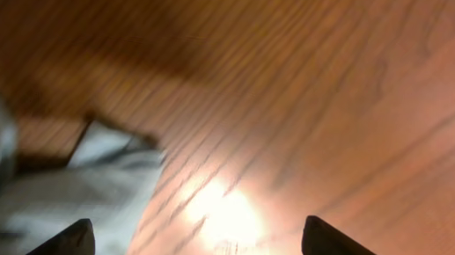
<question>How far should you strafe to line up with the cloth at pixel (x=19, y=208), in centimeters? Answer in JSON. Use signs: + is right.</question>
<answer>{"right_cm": -8}</answer>
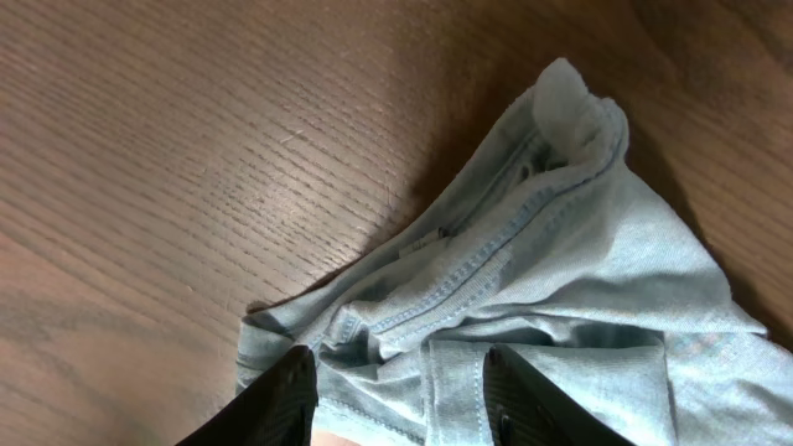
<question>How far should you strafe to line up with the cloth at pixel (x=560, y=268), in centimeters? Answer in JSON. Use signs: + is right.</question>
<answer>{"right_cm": 5}</answer>
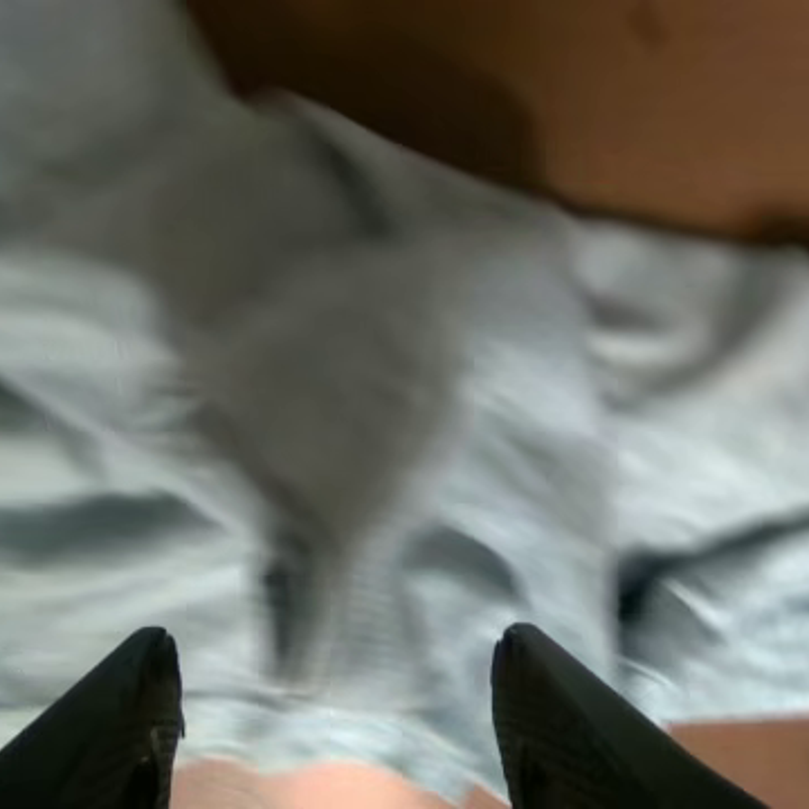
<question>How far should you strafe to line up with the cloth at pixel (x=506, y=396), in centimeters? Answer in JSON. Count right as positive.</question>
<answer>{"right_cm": 3}</answer>
